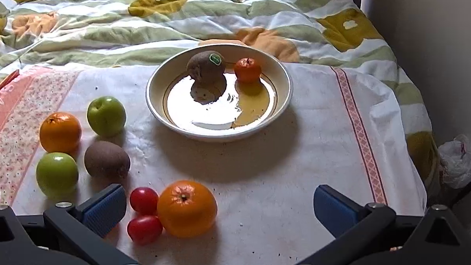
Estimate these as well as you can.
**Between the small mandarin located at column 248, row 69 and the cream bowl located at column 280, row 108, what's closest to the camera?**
The cream bowl.

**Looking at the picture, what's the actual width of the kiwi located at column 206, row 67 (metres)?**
Roughly 0.054 m.

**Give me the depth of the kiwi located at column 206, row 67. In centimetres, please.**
Roughly 41.1 cm.

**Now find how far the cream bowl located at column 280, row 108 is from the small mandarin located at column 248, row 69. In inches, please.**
Roughly 3.7 in.

